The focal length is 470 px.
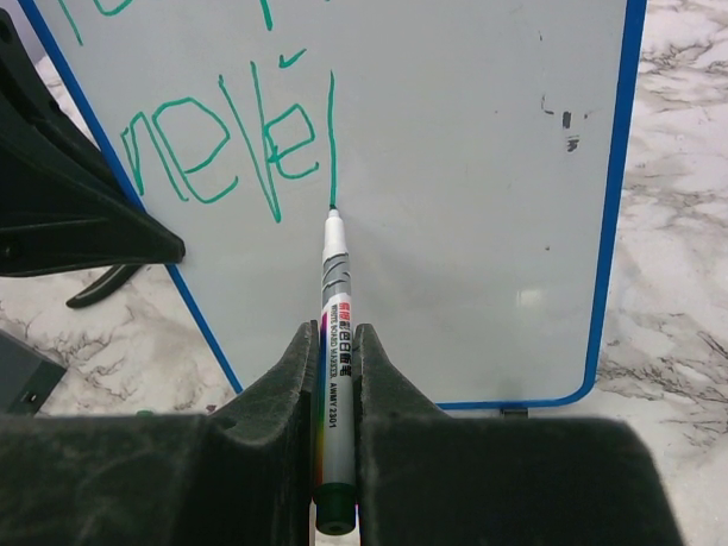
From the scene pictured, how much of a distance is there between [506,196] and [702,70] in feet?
1.030

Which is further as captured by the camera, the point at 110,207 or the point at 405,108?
the point at 110,207

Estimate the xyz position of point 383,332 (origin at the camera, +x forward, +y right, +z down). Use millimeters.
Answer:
(247, 10, 31)

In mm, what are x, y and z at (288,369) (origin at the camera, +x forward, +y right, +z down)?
(105, -17, 22)

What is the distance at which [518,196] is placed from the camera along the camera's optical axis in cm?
18.8

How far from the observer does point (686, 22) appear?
0.403 metres

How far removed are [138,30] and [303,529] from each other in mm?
172

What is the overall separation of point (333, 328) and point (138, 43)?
0.422 ft

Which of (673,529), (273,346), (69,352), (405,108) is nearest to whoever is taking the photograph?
(673,529)

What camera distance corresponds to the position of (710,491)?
243 mm

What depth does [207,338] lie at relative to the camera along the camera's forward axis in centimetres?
26.5

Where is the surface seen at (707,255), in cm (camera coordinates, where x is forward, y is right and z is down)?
(30.2, 22.5, -1.2)

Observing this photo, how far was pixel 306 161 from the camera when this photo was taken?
0.628 ft

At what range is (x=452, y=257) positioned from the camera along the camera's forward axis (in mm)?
212

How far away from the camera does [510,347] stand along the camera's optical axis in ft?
0.797

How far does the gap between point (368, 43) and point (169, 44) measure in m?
0.073

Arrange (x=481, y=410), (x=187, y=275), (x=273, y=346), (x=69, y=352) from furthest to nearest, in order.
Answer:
(x=69, y=352) > (x=481, y=410) > (x=273, y=346) > (x=187, y=275)

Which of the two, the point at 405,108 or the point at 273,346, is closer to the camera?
the point at 405,108

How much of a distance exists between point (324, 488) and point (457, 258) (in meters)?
0.139

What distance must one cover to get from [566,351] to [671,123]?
23.6 centimetres

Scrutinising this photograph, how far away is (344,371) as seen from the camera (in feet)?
0.390

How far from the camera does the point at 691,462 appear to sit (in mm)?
251

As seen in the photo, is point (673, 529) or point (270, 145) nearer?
point (673, 529)
